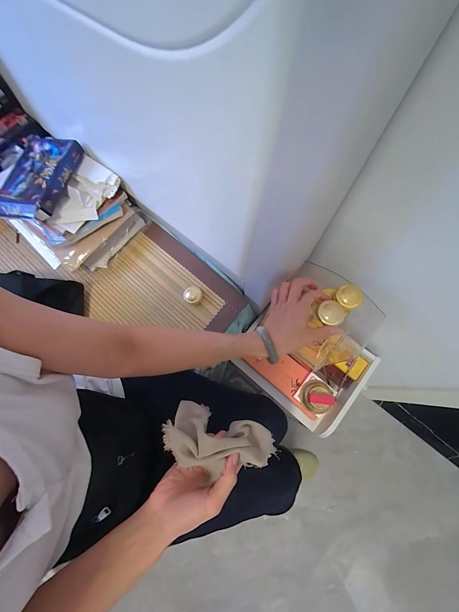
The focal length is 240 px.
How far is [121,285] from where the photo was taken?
654 mm

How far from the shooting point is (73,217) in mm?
571

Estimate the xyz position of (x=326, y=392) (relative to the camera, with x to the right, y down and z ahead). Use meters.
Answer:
(0.242, 0.214, 0.595)

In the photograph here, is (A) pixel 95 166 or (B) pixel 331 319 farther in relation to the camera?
(A) pixel 95 166

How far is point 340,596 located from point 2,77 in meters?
1.886

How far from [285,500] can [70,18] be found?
3.006 feet

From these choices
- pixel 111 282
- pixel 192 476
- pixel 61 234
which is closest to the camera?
pixel 192 476

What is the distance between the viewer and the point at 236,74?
354 mm

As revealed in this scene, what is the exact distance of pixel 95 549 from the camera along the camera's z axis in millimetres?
280

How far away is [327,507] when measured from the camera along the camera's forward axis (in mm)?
866

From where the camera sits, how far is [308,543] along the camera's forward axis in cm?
83.1

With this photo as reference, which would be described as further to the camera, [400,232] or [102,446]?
[400,232]

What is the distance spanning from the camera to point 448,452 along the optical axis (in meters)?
0.901

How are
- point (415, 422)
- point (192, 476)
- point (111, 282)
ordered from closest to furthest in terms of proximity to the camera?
point (192, 476), point (111, 282), point (415, 422)

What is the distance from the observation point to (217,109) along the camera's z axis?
1.428ft

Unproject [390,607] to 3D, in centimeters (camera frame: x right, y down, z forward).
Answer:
(51.7, 97.0, 77.0)

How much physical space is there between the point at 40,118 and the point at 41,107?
4.8 cm

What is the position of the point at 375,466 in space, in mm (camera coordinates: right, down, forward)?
(554, 606, 906)

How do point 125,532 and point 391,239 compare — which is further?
point 391,239

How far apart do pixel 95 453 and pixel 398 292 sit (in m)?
0.689

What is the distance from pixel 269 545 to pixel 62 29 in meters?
1.441

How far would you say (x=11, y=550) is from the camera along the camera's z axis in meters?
0.187

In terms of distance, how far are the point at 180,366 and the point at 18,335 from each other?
0.210 meters
